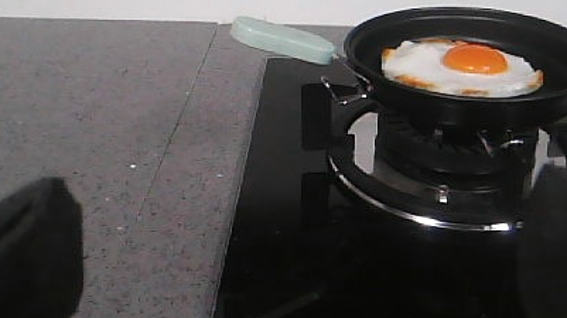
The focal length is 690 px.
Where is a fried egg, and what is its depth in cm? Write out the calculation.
Pixel: (448, 67)
Edge pixels: (383, 60), (542, 76)
Apparent size = √((542 − 383)² + (76 − 60)²) = 160 px
Real size ≈ 10.6 cm
Distance from the camera = focal length × real size ÷ apparent size = 690 × 10.6 ÷ 160 = 45.7 cm
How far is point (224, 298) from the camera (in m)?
0.368
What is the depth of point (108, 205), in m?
0.445
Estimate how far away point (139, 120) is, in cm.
54.6
